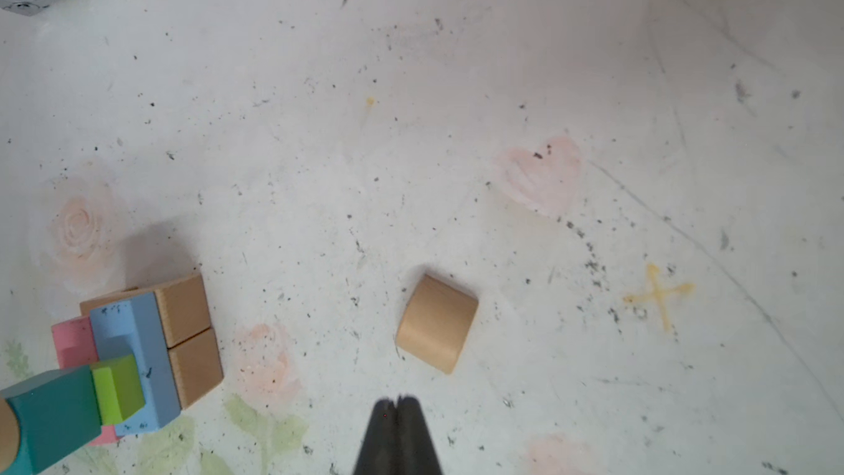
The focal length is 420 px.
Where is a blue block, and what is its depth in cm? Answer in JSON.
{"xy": [127, 325], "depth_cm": 20.1}
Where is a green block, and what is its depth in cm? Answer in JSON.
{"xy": [114, 374], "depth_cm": 19.0}
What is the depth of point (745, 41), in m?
0.161
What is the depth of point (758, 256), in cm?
16.4
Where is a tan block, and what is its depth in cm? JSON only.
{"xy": [438, 315], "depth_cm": 18.7}
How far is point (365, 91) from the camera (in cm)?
20.8
